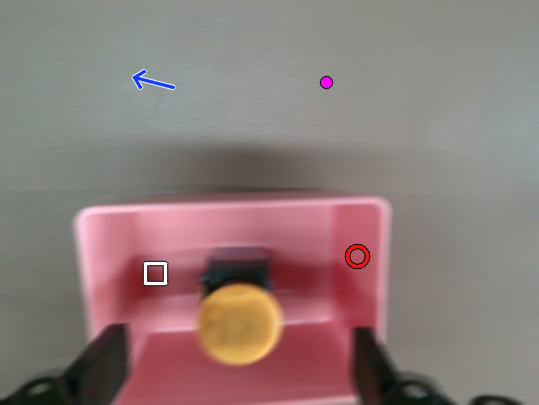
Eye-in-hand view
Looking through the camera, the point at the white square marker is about 24.6 centimeters away.
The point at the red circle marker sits 21.8 centimeters from the camera.
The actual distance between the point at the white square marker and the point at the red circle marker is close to 12.8 centimeters.
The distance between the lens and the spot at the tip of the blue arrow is 22.5 centimeters.
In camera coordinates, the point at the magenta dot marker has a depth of 23.8 centimeters.
